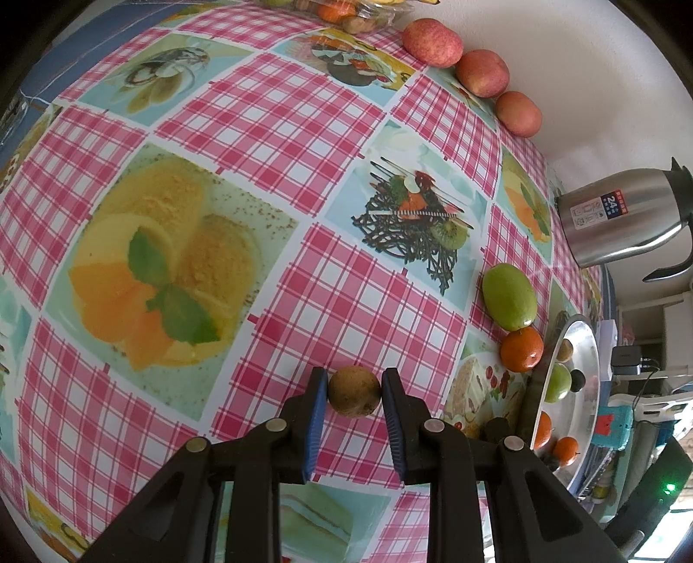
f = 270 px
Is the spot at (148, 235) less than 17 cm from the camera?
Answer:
Yes.
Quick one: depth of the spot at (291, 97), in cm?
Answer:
The depth is 14.4 cm.
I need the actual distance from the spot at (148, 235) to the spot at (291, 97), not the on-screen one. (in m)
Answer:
Close to 0.135 m.
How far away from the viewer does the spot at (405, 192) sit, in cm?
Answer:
I'd say 17.0 cm.
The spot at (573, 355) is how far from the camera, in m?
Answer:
0.252 m from the camera.
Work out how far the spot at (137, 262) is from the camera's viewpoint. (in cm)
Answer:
Its depth is about 10.0 cm.
